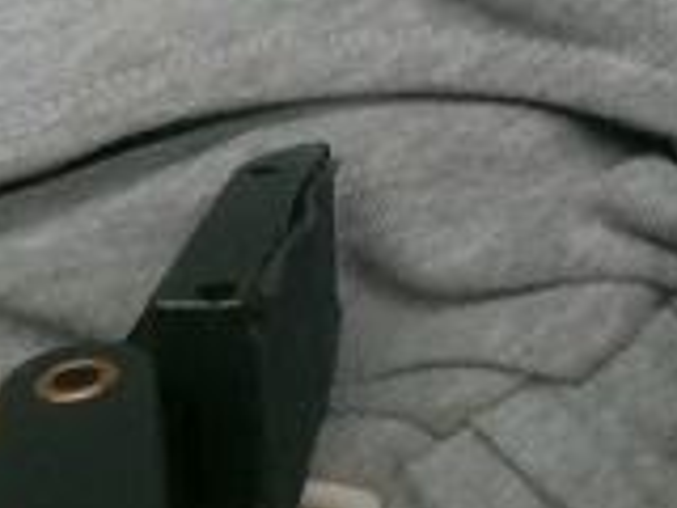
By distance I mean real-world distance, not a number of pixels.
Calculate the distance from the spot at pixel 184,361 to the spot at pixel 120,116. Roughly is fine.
The distance is about 43 mm.
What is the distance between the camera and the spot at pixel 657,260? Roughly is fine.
97 mm, roughly.
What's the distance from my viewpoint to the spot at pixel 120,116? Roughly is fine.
It's 105 mm away.
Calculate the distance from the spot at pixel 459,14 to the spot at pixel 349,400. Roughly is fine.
About 50 mm, straight-line.
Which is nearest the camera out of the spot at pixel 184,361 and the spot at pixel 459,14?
Pretty sure it's the spot at pixel 184,361.
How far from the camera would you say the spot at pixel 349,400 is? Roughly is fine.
I'd say 95 mm.
